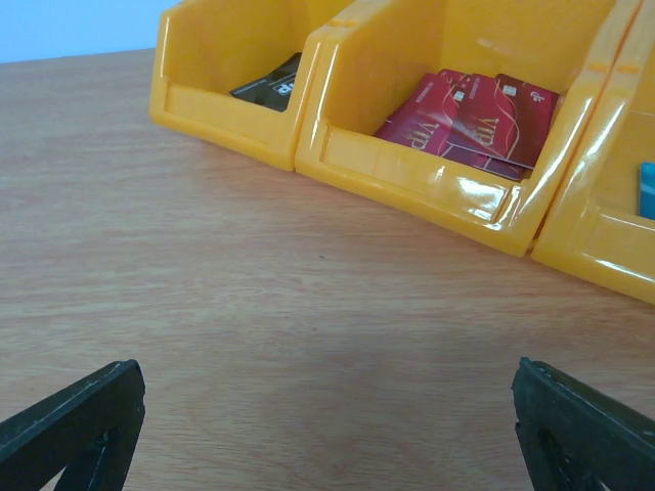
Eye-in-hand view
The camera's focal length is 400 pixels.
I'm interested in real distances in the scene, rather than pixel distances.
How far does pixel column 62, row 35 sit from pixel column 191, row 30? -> ~24.3 centimeters
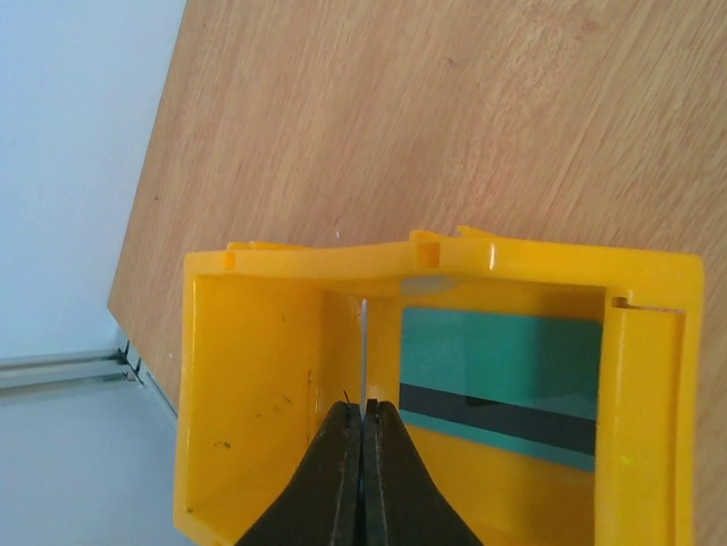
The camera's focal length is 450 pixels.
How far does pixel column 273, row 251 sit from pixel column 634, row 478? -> ~12.6 centimeters
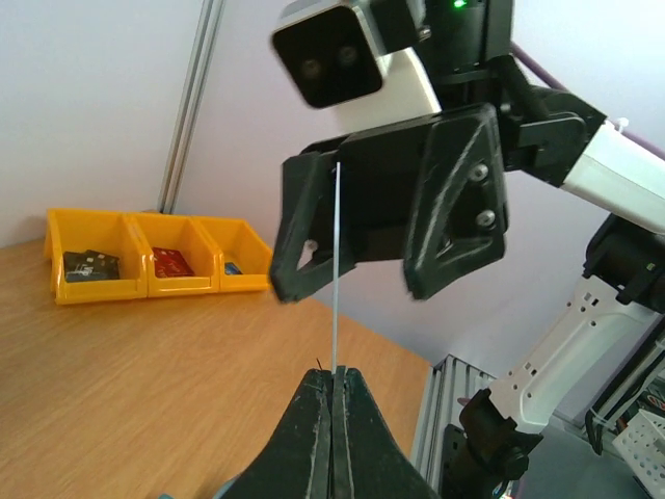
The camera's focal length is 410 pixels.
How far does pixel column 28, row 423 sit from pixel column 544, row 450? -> ~75.0 centimeters
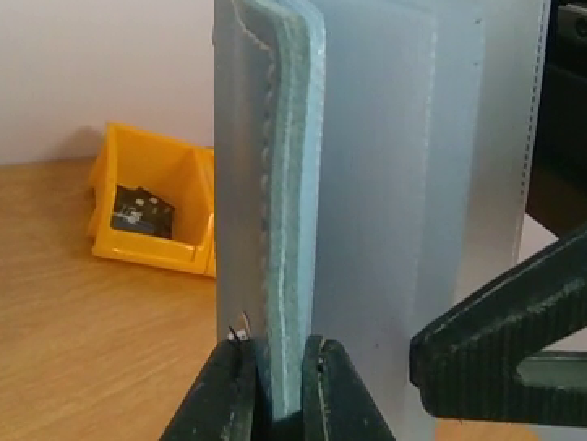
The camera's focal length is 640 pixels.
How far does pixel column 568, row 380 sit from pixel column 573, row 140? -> ~7.9 centimeters
